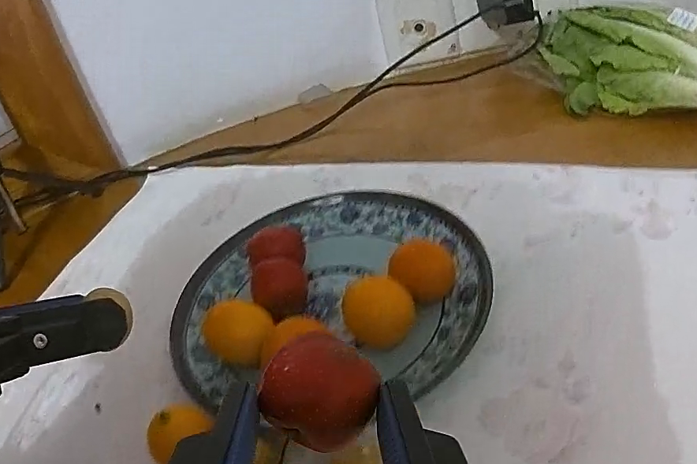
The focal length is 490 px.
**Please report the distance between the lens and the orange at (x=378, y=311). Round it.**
The depth is 22 cm.

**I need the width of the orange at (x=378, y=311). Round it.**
Just about 3 cm.

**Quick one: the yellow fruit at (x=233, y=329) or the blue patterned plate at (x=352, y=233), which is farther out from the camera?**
The blue patterned plate is deeper.

